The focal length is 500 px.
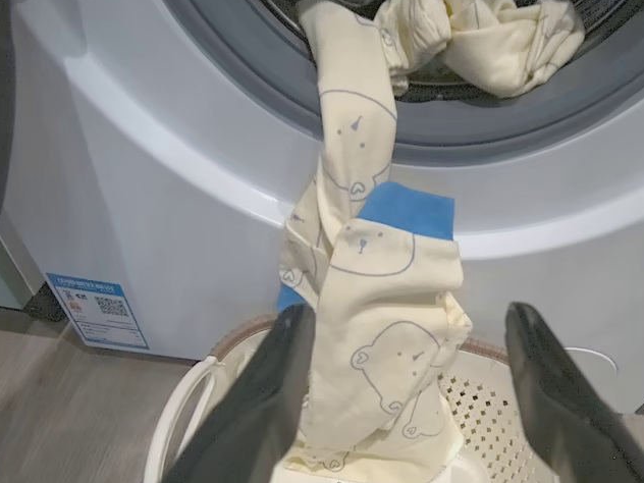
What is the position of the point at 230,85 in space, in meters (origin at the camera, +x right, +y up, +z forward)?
(-0.055, 0.096, 0.322)

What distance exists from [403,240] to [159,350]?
1.112ft

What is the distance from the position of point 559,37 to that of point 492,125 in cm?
7.7

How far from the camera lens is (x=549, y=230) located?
34.0 cm

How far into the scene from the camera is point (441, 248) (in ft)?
1.035

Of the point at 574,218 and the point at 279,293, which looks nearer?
the point at 574,218

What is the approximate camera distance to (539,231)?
34.4cm

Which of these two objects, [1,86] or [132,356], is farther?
[132,356]

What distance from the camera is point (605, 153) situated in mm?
296

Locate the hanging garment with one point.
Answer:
(372,347)

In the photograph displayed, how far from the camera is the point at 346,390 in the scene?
360 millimetres

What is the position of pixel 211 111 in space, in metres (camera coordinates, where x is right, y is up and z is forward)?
(-0.069, 0.083, 0.338)

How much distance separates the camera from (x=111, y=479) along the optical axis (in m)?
0.508

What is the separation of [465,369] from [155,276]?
278mm

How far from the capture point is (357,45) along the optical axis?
1.063 ft

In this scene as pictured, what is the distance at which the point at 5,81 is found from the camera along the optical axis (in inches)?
10.69

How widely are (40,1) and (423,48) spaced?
22.1 cm

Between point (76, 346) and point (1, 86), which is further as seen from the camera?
point (76, 346)
